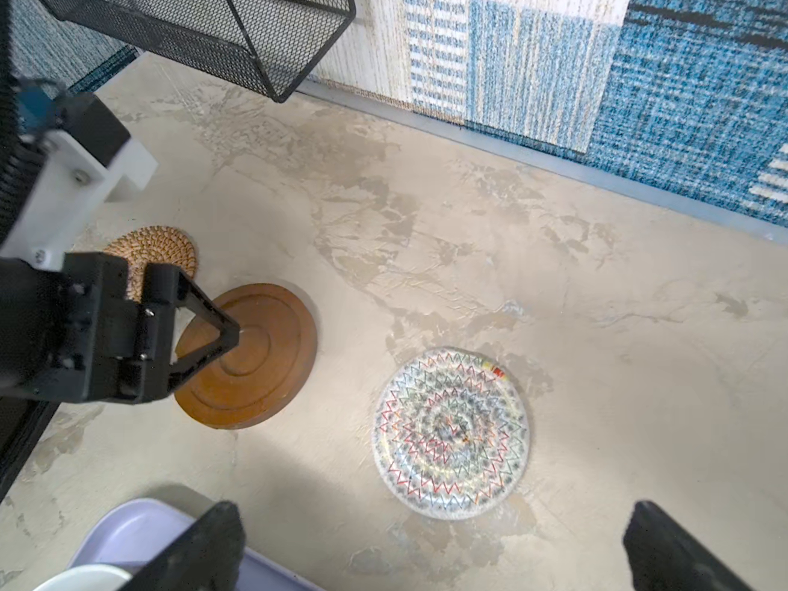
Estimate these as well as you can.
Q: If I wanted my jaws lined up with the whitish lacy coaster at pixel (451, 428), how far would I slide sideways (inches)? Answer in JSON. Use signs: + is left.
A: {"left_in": -0.5}
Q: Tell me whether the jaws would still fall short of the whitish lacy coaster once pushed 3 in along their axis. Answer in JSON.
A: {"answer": true}
